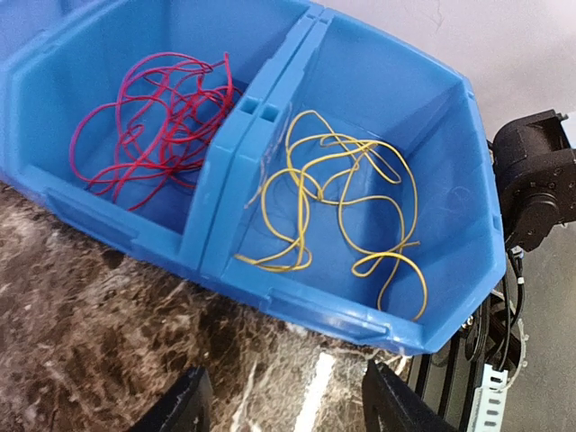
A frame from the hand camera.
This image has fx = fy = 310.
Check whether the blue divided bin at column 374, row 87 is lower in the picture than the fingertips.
no
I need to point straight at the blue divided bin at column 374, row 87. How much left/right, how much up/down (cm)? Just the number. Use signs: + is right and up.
[8.7, 9.1]
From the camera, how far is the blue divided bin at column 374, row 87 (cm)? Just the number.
26.9
